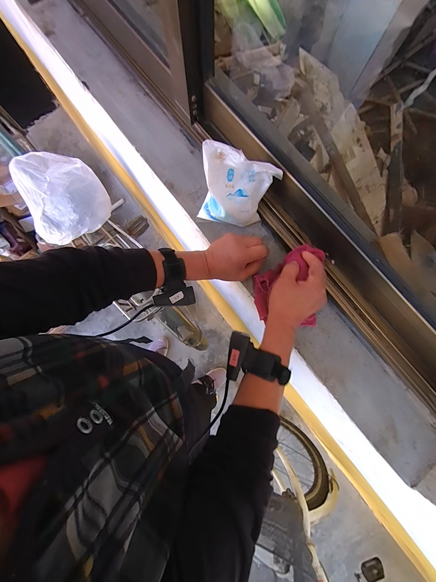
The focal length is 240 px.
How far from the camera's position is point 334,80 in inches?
42.26

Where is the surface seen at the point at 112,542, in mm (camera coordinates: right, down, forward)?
(-70, 168, 157)

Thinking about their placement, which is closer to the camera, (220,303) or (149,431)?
(149,431)

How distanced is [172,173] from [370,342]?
486mm

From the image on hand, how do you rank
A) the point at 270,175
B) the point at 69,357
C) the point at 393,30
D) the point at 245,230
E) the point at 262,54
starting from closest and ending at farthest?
1. the point at 69,357
2. the point at 270,175
3. the point at 245,230
4. the point at 262,54
5. the point at 393,30

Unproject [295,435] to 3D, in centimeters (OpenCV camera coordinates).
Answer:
(37.1, 69.7, 113.5)

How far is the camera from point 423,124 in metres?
1.581

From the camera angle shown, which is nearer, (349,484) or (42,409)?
(42,409)

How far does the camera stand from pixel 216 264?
38.9cm

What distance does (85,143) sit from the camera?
1.571 meters

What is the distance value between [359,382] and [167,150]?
1.856 ft

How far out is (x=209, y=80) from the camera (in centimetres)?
39.8

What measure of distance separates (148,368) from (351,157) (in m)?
0.934

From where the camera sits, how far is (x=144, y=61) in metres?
0.524

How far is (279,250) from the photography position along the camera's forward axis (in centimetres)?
45.0

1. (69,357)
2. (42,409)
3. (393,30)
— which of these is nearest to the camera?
(42,409)

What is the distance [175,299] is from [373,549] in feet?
5.541

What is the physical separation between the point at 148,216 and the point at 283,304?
4.383ft

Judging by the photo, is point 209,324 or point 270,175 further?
point 209,324

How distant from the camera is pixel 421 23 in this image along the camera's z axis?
1.415m

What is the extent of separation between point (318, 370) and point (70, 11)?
93.9cm

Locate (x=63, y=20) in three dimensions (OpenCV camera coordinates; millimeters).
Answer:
(-352, -616, 537)

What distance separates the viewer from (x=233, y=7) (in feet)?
3.052
